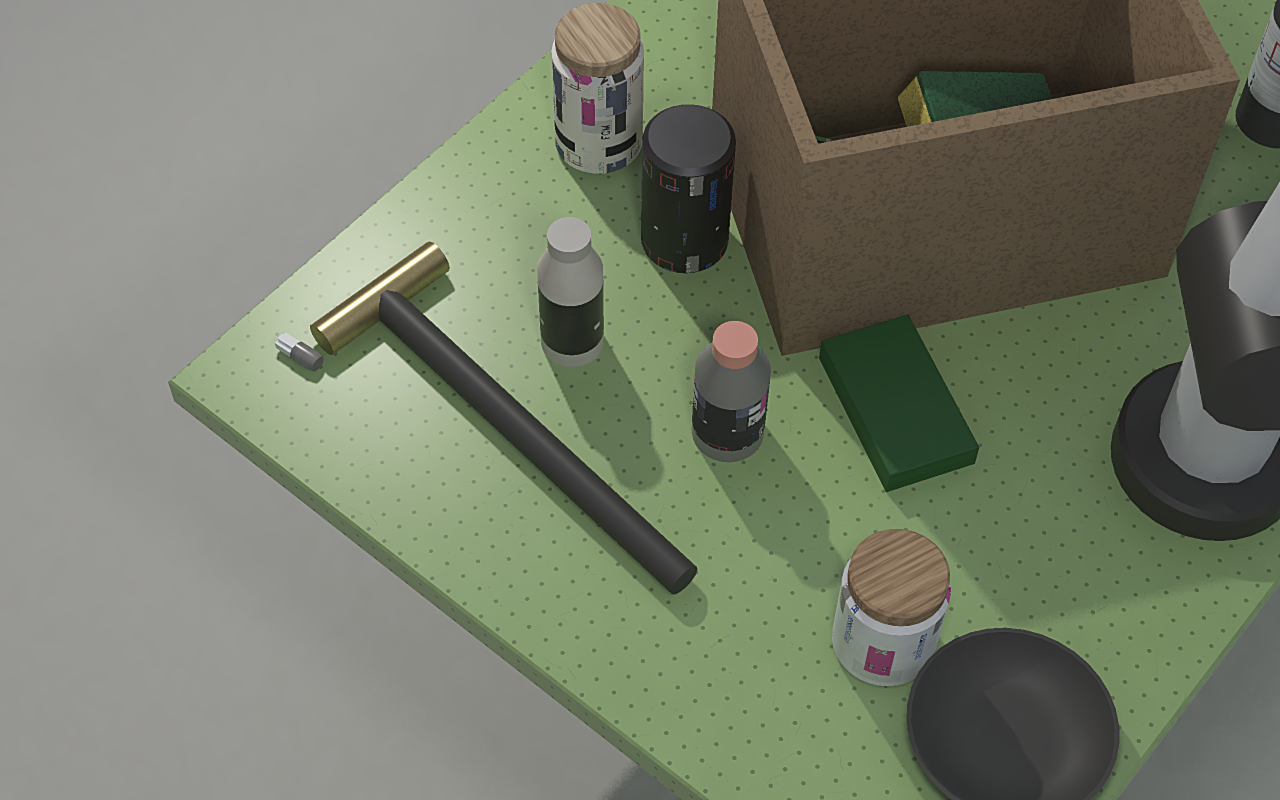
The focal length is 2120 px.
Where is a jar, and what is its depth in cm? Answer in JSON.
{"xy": [598, 88], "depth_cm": 153.9}
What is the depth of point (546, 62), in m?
1.690
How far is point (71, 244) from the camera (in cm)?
235.6
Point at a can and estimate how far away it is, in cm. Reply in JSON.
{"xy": [687, 187], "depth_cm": 148.7}
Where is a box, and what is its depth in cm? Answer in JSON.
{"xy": [898, 403], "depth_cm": 148.9}
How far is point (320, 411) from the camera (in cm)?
150.9
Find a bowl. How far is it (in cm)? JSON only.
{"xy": [1012, 719], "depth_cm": 138.0}
